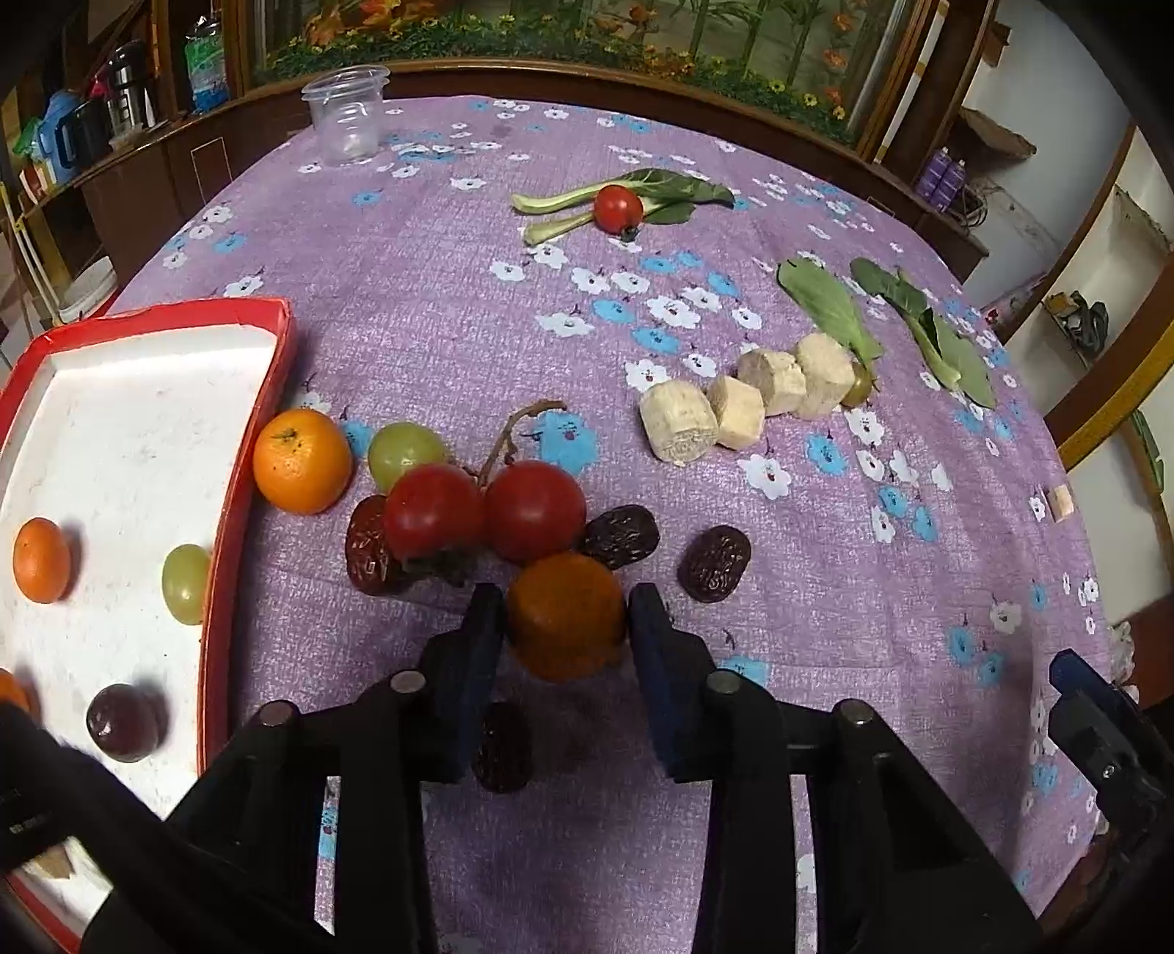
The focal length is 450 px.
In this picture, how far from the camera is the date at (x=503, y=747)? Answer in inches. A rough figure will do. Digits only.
4
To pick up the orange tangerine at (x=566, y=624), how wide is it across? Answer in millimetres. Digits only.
30
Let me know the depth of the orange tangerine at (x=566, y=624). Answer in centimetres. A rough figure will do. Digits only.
11
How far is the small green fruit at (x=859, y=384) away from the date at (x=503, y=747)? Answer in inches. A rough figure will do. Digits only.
9
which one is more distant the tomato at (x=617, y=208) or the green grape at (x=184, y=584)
tomato
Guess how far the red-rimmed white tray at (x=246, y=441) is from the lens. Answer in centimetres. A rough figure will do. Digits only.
12
